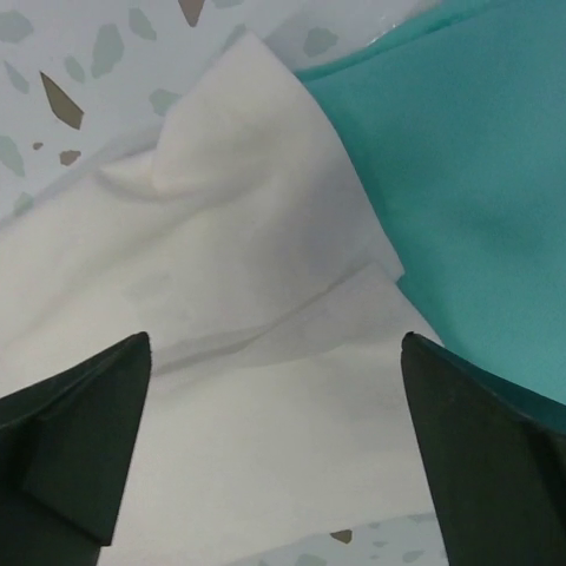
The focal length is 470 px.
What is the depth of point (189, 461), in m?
0.268
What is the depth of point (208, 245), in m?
0.216
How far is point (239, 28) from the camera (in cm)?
18.6
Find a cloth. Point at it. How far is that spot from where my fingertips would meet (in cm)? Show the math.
Where the fingertips would meet: at (275, 346), depth: about 14.9 cm
Cloth: at (231, 242), depth: about 20.8 cm
Ahead = object depth - fingertip depth = 20.8 - 14.9 = 5.9 cm
Right of the fingertips: about -2.0 cm
Down from the fingertips: about -3.9 cm
Total distance = sqrt(ahead^2 + right^2 + down^2) = sqrt(5.9^2 + (-2.0)^2 + (-3.9)^2) = 7.3 cm
